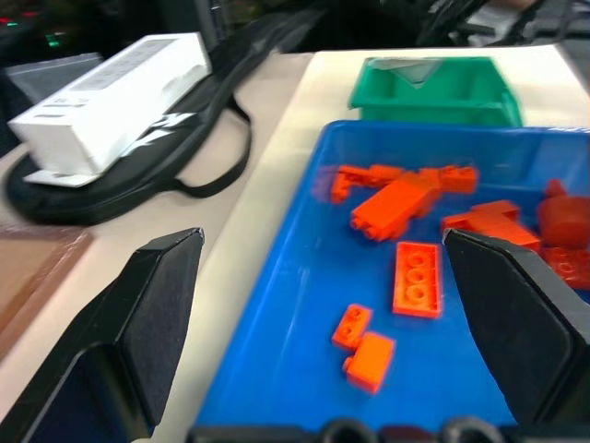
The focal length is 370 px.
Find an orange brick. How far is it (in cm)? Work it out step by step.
Position in the image: (365, 368)
Edges: (358, 386), (378, 335)
Apparent span = √((378 − 358)² + (386 − 335)²) = 55 px
True span ≈ 3.1 cm
Distance = focal length × true span ÷ apparent span = 370 × 3.1 ÷ 55 = 20.9 cm
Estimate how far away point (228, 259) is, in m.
0.301
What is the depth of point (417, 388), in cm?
20.6
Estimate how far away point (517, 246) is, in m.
0.076
